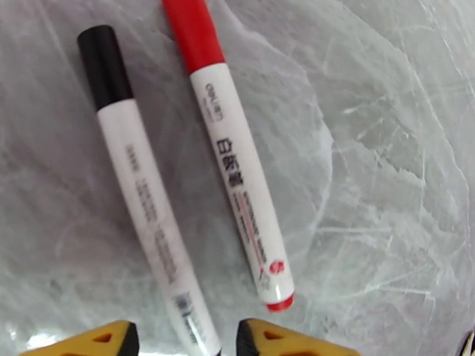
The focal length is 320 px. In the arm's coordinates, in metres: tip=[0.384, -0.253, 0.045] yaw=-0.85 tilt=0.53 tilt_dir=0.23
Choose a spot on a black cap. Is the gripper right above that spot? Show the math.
Black cap: at (104, 64)
Spot straight below the gripper: (180, 304)
Offset right in the picture ≈ -0.027 m
Offset up in the picture ≈ 0.088 m
Picture right, in the arm's axes = (cos(yaw), sin(yaw)) = (cos(-0.85), sin(-0.85)) = (0.660, -0.751)
Picture up, in the arm's axes = (-sin(yaw), cos(yaw)) = (0.751, 0.660)
Move = offset right * picture right + offset up * picture up = -0.027 * (0.660, -0.751) + 0.088 * (0.751, 0.660) = (0.048, 0.078) m
New position = tip + move = (0.384, -0.253) + (0.048, 0.078) = (0.432, -0.175) m
Distance to move = sqrt(0.048^2 + 0.078^2) = 0.092 m
Lined up (within 0.02 m)? 0.092 >= 0.02, so no
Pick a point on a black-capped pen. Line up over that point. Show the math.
Black-capped pen: at (149, 218)
Spot straight below the gripper: (180, 304)
Offset right in the picture ≈ -0.011 m
Offset up in the picture ≈ 0.034 m
Picture right, in the arm's axes = (cos(yaw), sin(yaw)) = (cos(-0.85), sin(-0.85)) = (0.660, -0.751)
Picture up, in the arm's axes = (-sin(yaw), cos(yaw)) = (0.751, 0.660)
Move = offset right * picture right + offset up * picture up = -0.011 * (0.660, -0.751) + 0.034 * (0.751, 0.660) = (0.018, 0.031) m
New position = tip + move = (0.384, -0.253) + (0.018, 0.031) = (0.402, -0.222) m
Distance to move = sqrt(0.018^2 + 0.031^2) = 0.036 m
Lined up already (within 0.02 m)? 0.036 >= 0.02, so no
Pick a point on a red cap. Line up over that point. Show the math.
Red cap: at (191, 22)
Spot straight below the gripper: (180, 304)
Offset right in the picture ≈ 0.004 m
Offset up in the picture ≈ 0.107 m
Picture right, in the arm's axes = (cos(yaw), sin(yaw)) = (cos(-0.85), sin(-0.85)) = (0.660, -0.751)
Picture up, in the arm's axes = (-sin(yaw), cos(yaw)) = (0.751, 0.660)
Move = offset right * picture right + offset up * picture up = 0.004 * (0.660, -0.751) + 0.107 * (0.751, 0.660) = (0.083, 0.068) m
New position = tip + move = (0.384, -0.253) + (0.083, 0.068) = (0.467, -0.185) m
Distance to move = sqrt(0.083^2 + 0.068^2) = 0.107 m
Lined up already (within 0.02 m)? 0.107 >= 0.02, so no
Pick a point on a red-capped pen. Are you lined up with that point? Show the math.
Red-capped pen: at (240, 174)
Spot straight below the gripper: (180, 304)
Offset right in the picture ≈ 0.023 m
Offset up in the picture ≈ 0.049 m
Picture right, in the arm's axes = (cos(yaw), sin(yaw)) = (cos(-0.85), sin(-0.85)) = (0.660, -0.751)
Picture up, in the arm's axes = (-sin(yaw), cos(yaw)) = (0.751, 0.660)
Move = offset right * picture right + offset up * picture up = 0.023 * (0.660, -0.751) + 0.049 * (0.751, 0.660) = (0.052, 0.015) m
New position = tip + move = (0.384, -0.253) + (0.052, 0.015) = (0.436, -0.238) m
Distance to move = sqrt(0.052^2 + 0.015^2) = 0.054 m
Lined up (within 0.02 m)? 0.054 >= 0.02, so no
